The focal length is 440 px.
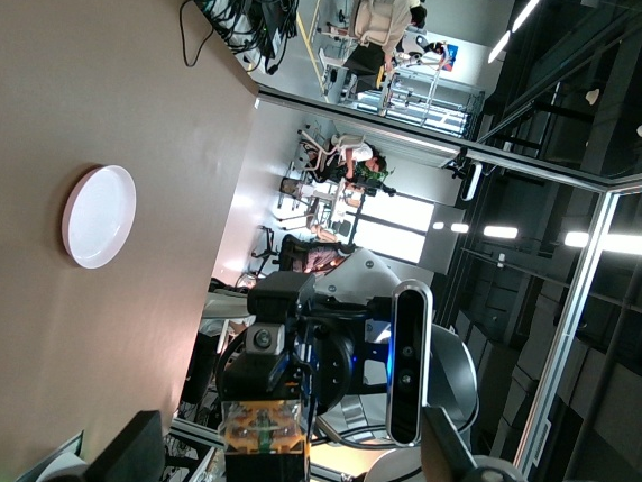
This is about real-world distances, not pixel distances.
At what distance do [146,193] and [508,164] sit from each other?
103.0cm

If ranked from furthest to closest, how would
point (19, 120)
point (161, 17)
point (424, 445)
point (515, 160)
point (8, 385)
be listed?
1. point (515, 160)
2. point (161, 17)
3. point (8, 385)
4. point (19, 120)
5. point (424, 445)

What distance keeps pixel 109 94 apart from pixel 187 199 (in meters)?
0.44

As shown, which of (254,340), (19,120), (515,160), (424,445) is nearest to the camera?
(424,445)

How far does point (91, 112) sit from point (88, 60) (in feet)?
0.26

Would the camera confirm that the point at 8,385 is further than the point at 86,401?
No

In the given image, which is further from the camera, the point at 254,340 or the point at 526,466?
the point at 526,466

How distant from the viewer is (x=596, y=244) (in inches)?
51.98

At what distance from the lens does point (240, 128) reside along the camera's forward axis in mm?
1399

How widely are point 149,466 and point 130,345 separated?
99.8 cm

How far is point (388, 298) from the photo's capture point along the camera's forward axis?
33.6cm

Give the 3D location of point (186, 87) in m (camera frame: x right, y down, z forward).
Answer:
(-0.298, -0.341, 0.970)

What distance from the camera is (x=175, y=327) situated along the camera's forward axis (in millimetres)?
1299

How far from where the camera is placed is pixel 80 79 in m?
0.64

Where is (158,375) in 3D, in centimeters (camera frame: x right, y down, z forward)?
(-47.8, 39.8, 127.0)

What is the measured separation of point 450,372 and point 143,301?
839 mm

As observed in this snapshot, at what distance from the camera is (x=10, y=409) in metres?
0.68

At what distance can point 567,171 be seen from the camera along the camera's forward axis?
1327 millimetres

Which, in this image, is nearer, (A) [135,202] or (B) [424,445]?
(B) [424,445]

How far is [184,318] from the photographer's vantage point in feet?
4.45

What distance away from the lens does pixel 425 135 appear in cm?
131.7

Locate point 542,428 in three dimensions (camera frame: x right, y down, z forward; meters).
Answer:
(0.723, 0.612, 1.392)

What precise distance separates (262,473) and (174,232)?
97.8cm
